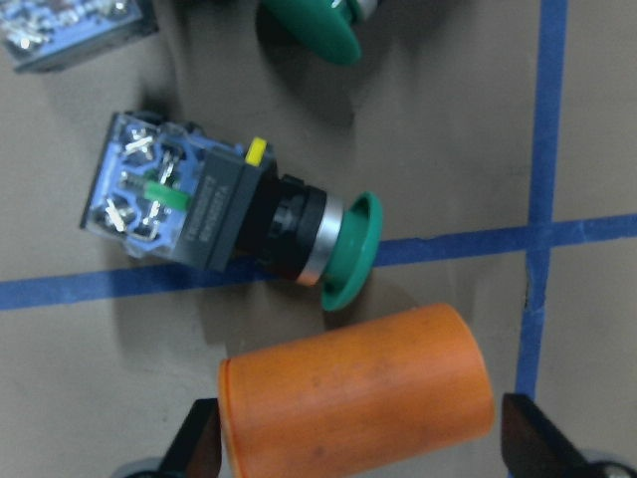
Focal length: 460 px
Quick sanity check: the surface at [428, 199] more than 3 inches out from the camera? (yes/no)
yes
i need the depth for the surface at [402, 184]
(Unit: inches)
6.2
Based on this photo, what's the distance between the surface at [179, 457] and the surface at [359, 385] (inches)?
2.0
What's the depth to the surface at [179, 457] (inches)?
4.4
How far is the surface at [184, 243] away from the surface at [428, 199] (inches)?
3.3
